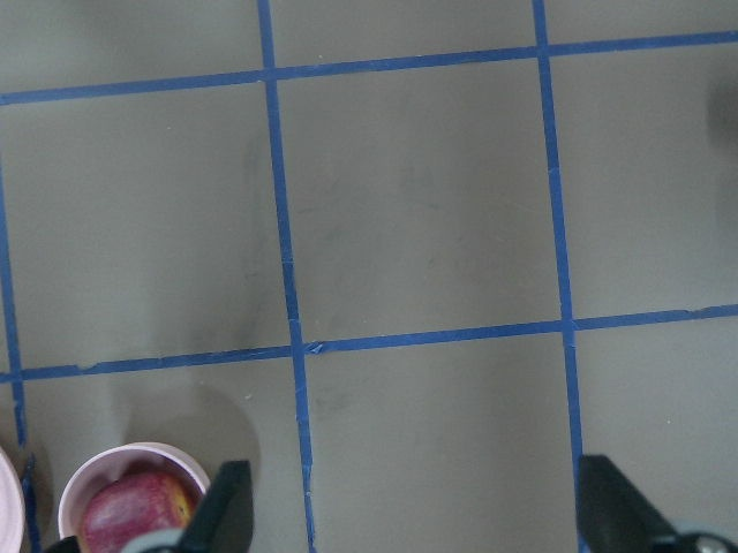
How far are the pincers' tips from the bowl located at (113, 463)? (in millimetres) 367
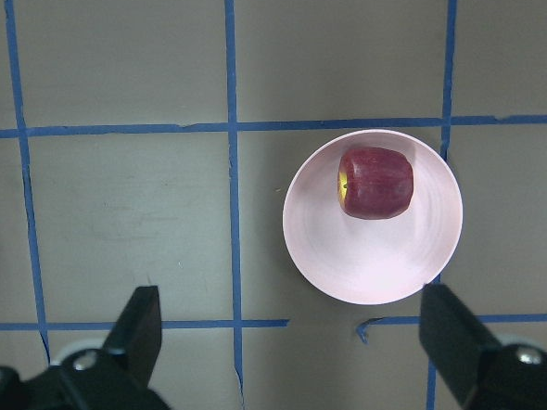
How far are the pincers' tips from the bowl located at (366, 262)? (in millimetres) 365
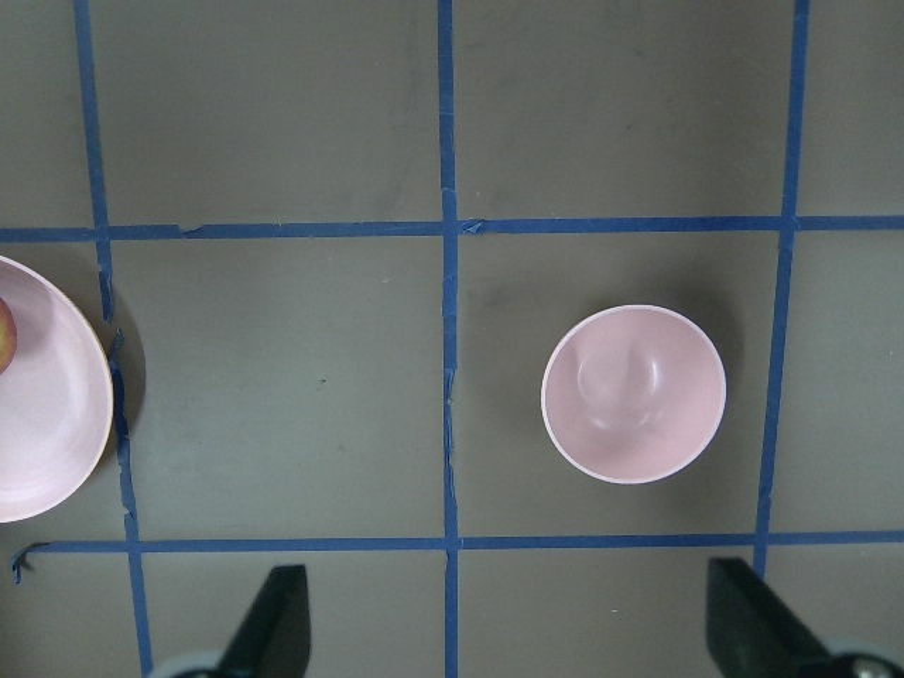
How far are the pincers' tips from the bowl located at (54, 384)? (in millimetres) 431
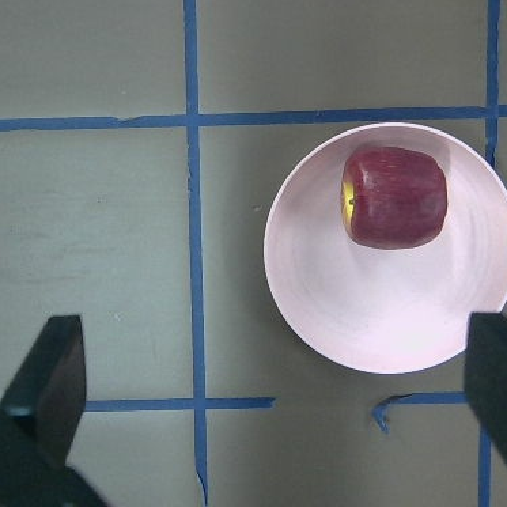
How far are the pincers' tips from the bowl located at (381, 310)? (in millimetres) 379
